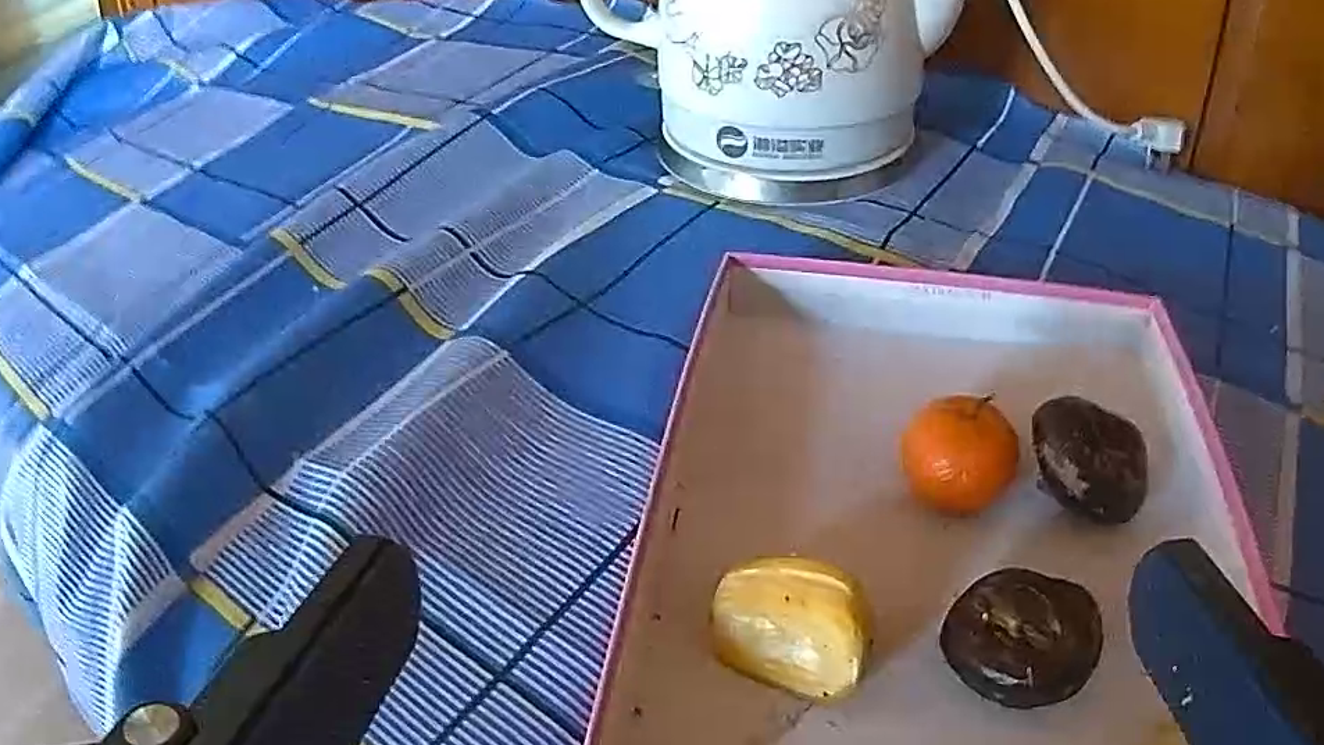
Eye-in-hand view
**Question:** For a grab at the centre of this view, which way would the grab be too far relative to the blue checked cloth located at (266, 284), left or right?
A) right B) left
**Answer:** A) right

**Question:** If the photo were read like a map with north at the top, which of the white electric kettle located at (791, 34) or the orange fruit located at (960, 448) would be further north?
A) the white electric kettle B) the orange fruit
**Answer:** A) the white electric kettle

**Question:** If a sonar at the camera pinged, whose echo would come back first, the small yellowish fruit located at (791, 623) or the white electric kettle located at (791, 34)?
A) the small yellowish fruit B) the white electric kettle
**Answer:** A) the small yellowish fruit

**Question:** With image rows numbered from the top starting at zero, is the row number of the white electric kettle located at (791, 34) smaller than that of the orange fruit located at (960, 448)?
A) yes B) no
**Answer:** A) yes

